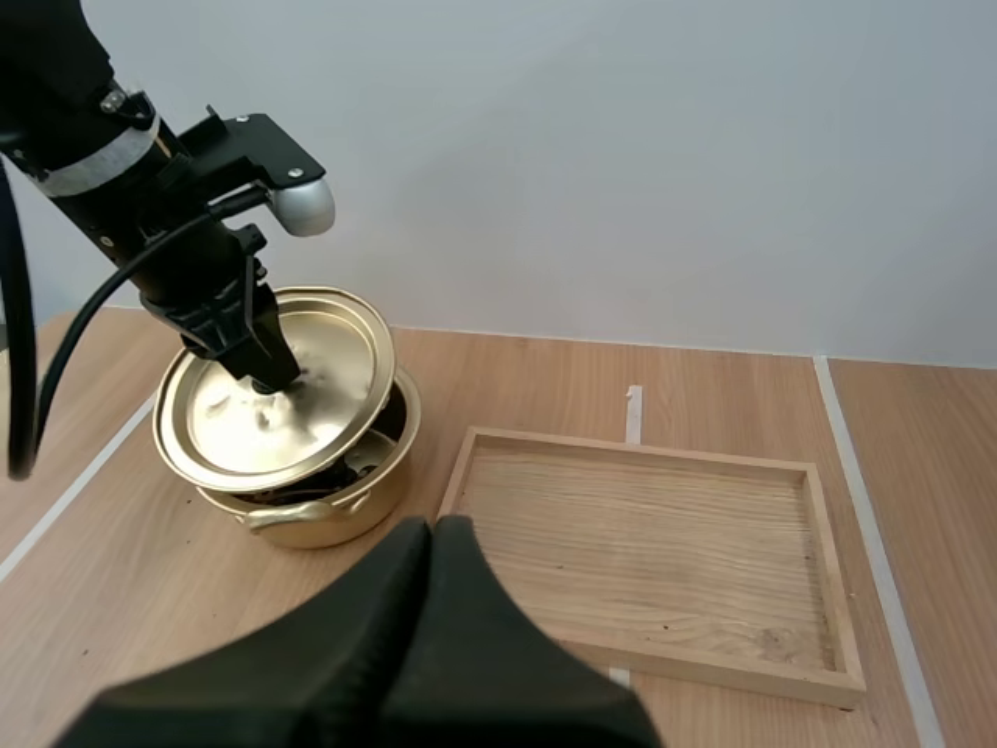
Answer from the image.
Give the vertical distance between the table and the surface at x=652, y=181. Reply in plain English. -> It's 16.6 cm up.
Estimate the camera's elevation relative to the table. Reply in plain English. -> The camera is at 37.5 cm.
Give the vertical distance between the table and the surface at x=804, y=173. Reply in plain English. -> It's 17.5 cm up.
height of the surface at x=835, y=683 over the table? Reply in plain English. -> Its height is 2.3 cm.
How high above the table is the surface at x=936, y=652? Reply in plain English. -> It's 0.0 cm up.
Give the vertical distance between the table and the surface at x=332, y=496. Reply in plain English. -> Its height is 7.2 cm.
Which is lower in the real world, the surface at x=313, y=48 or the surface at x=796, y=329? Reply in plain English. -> It's the surface at x=796, y=329.
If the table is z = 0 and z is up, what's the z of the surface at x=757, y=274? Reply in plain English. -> Its height is 8.4 cm.
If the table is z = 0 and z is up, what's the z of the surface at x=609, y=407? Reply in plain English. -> Its height is 0.0 cm.
